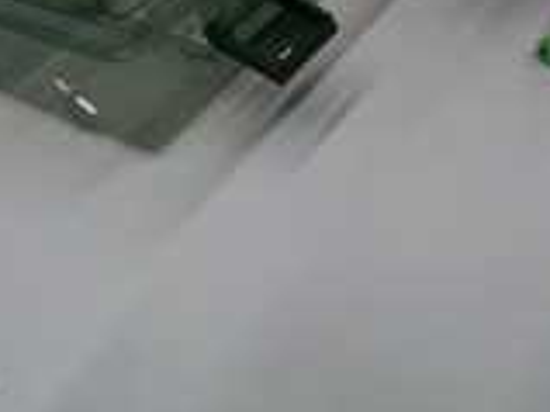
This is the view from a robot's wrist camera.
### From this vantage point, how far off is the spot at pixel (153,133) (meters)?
Maybe 0.206 meters.

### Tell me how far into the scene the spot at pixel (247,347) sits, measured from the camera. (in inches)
Close to 6.3 inches.

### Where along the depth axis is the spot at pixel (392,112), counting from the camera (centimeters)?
Close to 20.7 centimeters.

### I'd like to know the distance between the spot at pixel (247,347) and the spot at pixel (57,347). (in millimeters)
44 millimeters or so.

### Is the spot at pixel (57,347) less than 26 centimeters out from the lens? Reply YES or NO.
YES.

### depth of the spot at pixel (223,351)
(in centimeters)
Close to 16.1 centimeters.

